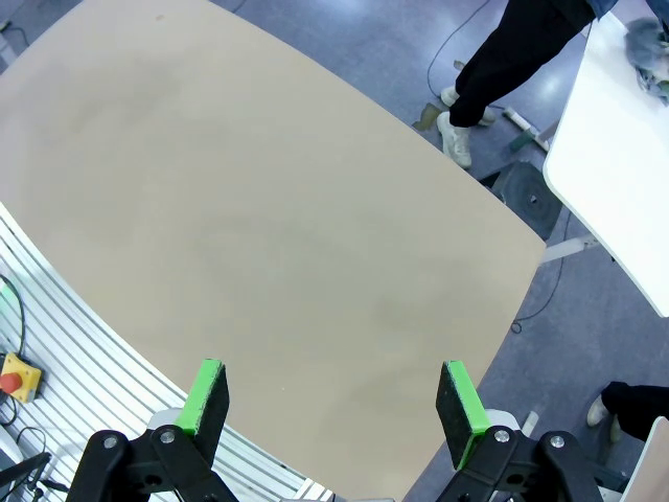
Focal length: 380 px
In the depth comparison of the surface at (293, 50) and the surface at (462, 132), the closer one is the surface at (293, 50).
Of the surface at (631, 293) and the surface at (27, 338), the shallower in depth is the surface at (27, 338).
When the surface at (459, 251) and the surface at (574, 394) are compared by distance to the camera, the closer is the surface at (459, 251).
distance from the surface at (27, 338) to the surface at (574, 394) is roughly eighty-six inches
